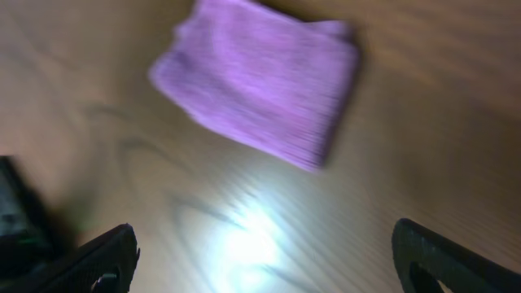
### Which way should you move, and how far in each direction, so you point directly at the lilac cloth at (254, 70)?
Move 4 millimeters left and 38 millimeters up to align with the lilac cloth at (254, 70).

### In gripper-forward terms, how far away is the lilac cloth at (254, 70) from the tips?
The lilac cloth at (254, 70): 147 millimeters.

